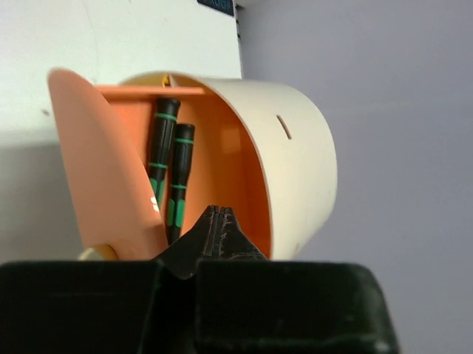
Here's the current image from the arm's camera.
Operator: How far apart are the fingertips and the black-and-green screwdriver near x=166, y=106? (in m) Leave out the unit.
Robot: 0.098
